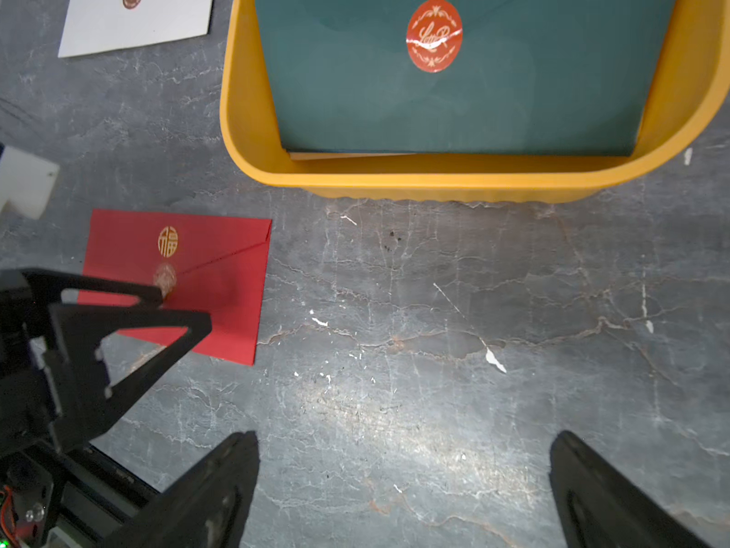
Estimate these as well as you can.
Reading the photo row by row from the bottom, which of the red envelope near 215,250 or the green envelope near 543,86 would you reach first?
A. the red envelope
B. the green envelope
A. the red envelope
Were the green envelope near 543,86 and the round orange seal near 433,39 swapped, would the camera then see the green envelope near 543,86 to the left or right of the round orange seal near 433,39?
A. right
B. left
B. left
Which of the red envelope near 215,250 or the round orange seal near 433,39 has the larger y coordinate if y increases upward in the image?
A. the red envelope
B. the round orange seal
B. the round orange seal
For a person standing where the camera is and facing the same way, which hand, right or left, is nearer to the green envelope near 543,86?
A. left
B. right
B. right
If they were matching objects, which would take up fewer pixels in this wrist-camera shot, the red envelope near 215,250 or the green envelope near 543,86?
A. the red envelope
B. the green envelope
A. the red envelope
